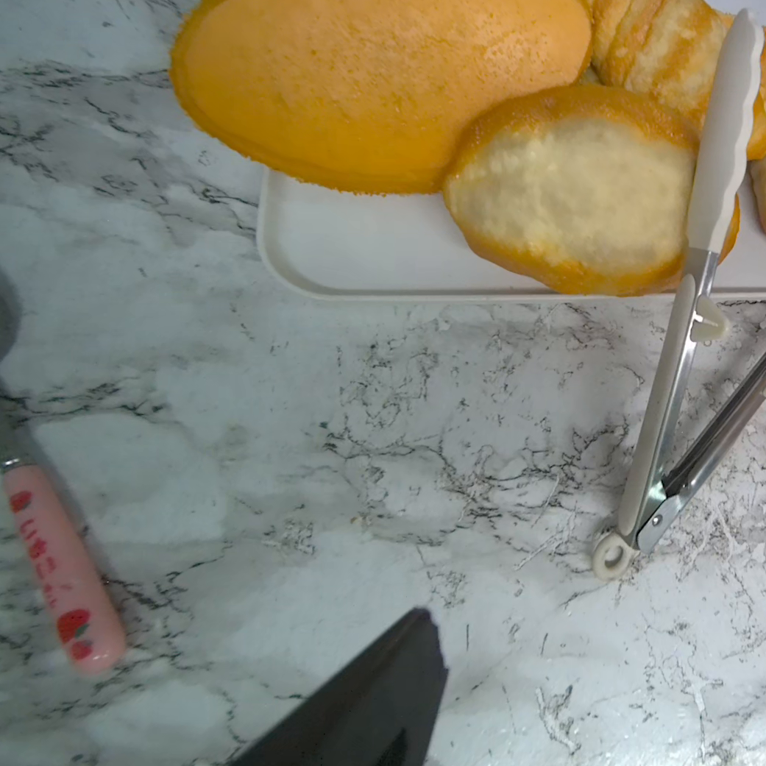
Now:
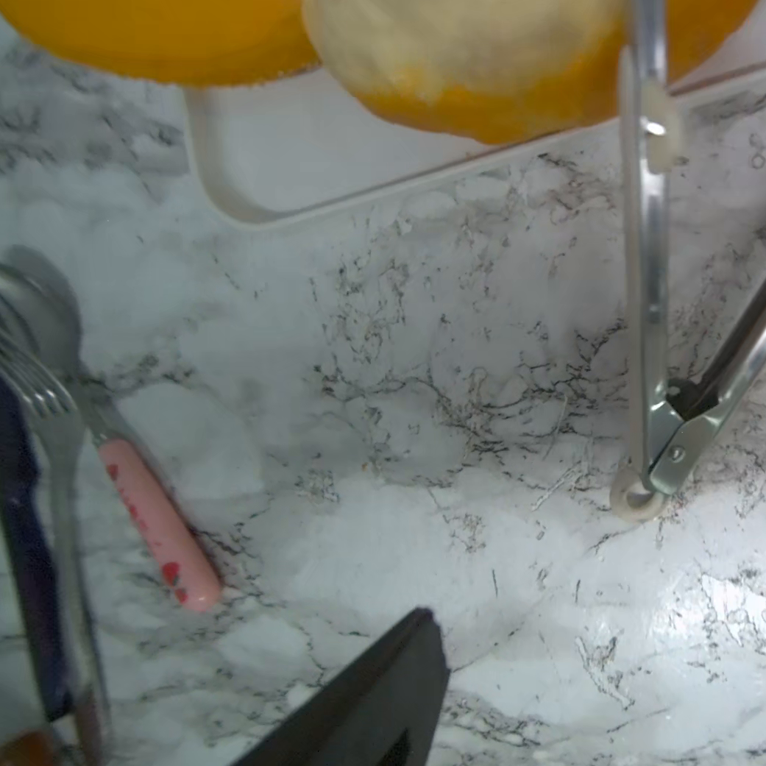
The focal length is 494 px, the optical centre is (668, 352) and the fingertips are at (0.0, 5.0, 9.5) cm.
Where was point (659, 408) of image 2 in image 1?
[655, 487]
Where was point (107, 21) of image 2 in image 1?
[270, 123]
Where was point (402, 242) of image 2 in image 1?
[438, 336]
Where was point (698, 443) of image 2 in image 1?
[668, 518]
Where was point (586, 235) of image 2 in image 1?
[591, 363]
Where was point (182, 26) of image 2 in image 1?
[333, 146]
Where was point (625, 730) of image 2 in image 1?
out of view
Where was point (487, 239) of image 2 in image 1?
[513, 349]
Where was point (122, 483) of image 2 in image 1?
[31, 514]
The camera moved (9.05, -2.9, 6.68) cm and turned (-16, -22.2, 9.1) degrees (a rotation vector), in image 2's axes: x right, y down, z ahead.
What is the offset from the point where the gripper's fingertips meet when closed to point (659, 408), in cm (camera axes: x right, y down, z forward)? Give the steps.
Same point in image 1: (655, 487)
Lens distortion: small
With the camera's turn undone = (655, 487) rotated by (16, 22.2, -9.1) degrees = (864, 334)
Disparity in x = 864 − 659 = 205 px
Pixels from centre = 864 − 668 = 196 px
Depth = (focal length × move right − pixels from centre × move ahead) / disparity = (494 × 9.05 − 196 × 6.68) / 205 = (4470.7 − 1309.28) / 205 = 3161.42 / 205 = 15.4 cm
Right of the camera = (x − centre x) × depth / focal length = (659 − 668) × 15.4 / 494 = -0.3 cm
Down from the camera = (y − centre y) × depth / focal length = (408 − 352) × 15.4 / 494 = 1.7 cm
Offset = (right, down, depth) − fingertips = (-0.3, 1.7, 15.4) − (0.0, 5.0, 9.5) = (-0.3, -3.3, 5.9) cm
Between the fingers? no
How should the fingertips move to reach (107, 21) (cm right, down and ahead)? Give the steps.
Same point in image 1: (270, 123)
Lens distortion: small
With the camera's turn undone = (270, 123) rotated by (16, 22.2, -9.1) degrees = (451, 55)
Disparity in x = 451 − 107 = 344 px
Pixels from centre = 451 − 668 = -217 px
Depth = (focal length × move right − pixels from centre × move ahead) / disparity = (494 × 9.05 − (-217) × 6.68) / 344 = (4470.7 − (-1449.56)) / 344 = 5920.26 / 344 = 17.2 cm
Right of the camera ≈ -19.6 cm
Down from the camera ≈ -10.8 cm
Offset = (right, down, depth) − fingertips = (-19.6, -10.8, 17.2) − (0.0, 5.0, 9.5) = (-19.6, -15.8, 7.7) cm
Between the fingers? no
